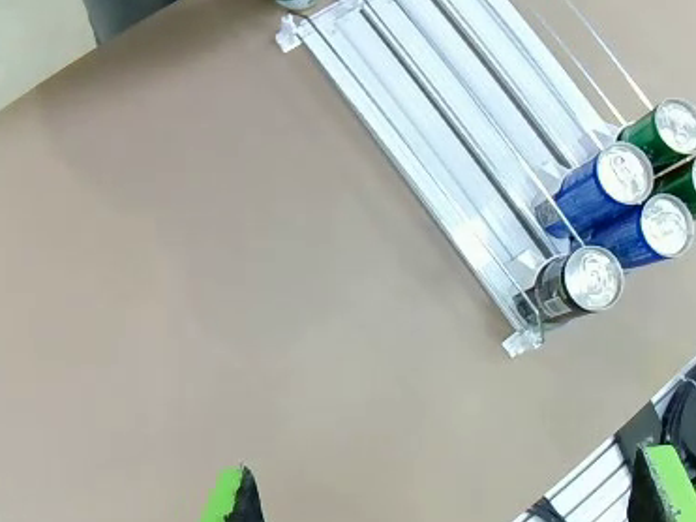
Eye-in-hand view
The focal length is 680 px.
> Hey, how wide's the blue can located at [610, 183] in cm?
5.0
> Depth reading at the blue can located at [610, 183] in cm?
51.3
